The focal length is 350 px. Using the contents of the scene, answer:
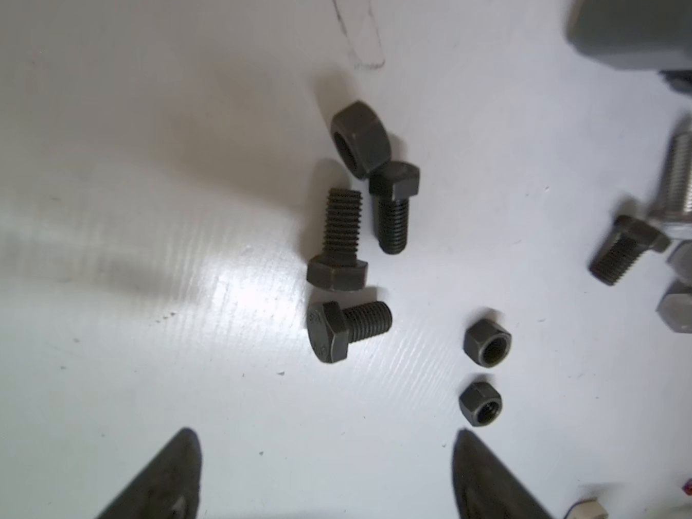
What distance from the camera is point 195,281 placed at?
12.3 cm

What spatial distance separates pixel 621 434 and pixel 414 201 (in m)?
0.283

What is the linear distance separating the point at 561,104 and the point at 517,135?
0.074ft

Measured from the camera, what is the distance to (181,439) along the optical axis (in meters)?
0.086

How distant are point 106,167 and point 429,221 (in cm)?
11.8

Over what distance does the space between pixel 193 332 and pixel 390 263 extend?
8.4 cm

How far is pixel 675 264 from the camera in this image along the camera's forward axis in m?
0.218

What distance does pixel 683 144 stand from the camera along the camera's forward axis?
178mm

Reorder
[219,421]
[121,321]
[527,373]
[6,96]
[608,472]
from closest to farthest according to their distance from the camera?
[6,96]
[121,321]
[219,421]
[527,373]
[608,472]

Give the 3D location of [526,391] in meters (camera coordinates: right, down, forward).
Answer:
(0.110, 0.076, 0.220)

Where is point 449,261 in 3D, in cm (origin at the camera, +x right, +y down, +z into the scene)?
(4.7, 0.1, 16.0)

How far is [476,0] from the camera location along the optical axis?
0.120 metres

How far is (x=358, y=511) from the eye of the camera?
0.682 feet

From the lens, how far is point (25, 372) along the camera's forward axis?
0.369ft

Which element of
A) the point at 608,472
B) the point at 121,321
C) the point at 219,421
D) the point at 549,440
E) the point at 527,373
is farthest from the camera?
the point at 608,472

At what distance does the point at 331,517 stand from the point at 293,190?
18.0 cm

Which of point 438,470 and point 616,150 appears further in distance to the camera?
point 438,470

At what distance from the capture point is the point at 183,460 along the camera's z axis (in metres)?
0.083

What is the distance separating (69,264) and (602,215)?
23.3 cm

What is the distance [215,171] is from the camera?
0.111 metres

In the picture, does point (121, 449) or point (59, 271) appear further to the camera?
point (121, 449)

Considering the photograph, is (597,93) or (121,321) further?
(597,93)

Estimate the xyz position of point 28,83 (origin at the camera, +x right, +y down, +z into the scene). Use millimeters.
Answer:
(-85, -44, 87)
